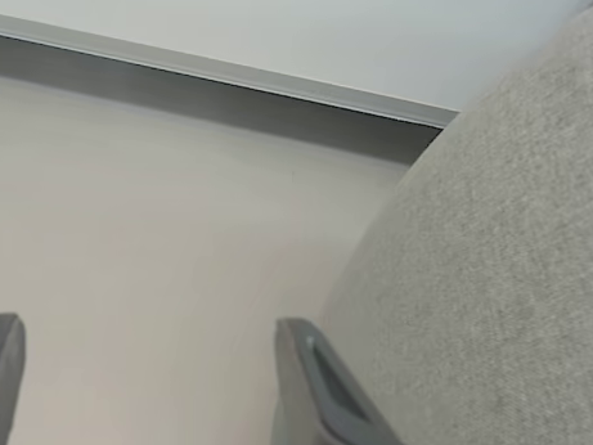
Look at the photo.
the spot at pixel (112, 268) vs the spot at pixel (470, 49) farther: the spot at pixel (470, 49)
depth reading for the spot at pixel (340, 228): 57.5 cm
the spot at pixel (124, 314) camera distance: 45.5 cm
the spot at pixel (474, 149) depth estimate: 25.3 cm
estimated depth of the spot at pixel (211, 414): 42.5 cm
